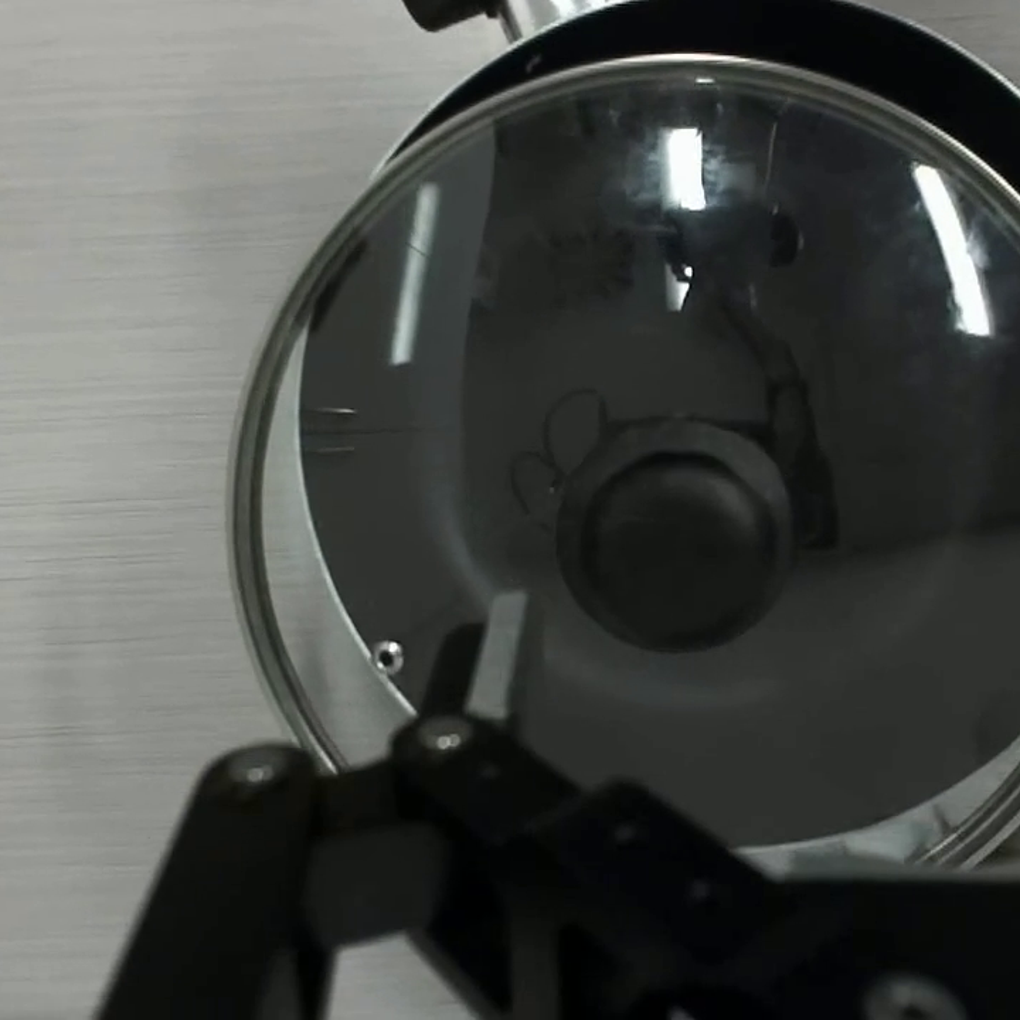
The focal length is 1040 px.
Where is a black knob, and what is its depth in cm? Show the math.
Pixel: (673, 519)
Endpoints: (557, 535), (792, 535)
Apparent size = 792 - 557 = 235 px
Actual size ≈ 5.5 cm
Depth = focal length × actual size / apparent size = 1040 × 5.5 / 235 = 24.3 cm
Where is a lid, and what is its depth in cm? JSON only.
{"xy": [735, 512], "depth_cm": 23.8}
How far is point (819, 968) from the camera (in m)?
0.076
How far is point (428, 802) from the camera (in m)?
0.108
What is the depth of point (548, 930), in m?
0.095
